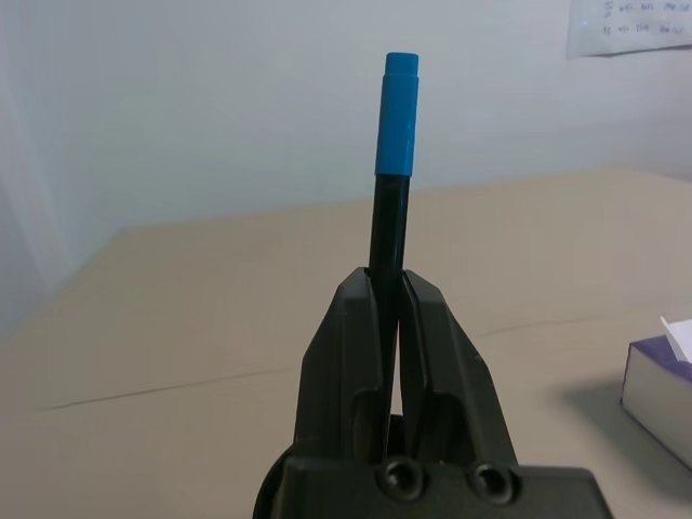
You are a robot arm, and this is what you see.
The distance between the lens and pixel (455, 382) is 82 millimetres.
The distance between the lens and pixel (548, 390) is 342 millimetres.
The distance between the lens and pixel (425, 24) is 897 millimetres.
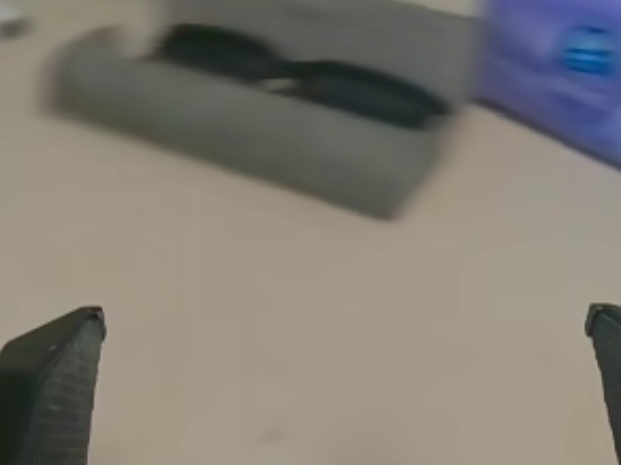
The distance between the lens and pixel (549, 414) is 236 millimetres.
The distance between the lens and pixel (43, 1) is 483 millimetres.
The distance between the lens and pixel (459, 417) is 231 millimetres.
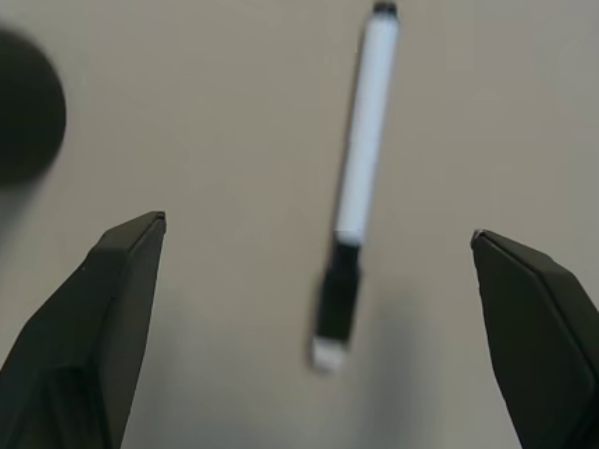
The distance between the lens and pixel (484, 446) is 186 millimetres.
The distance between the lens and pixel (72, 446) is 83 millimetres.
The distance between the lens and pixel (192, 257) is 202 millimetres.
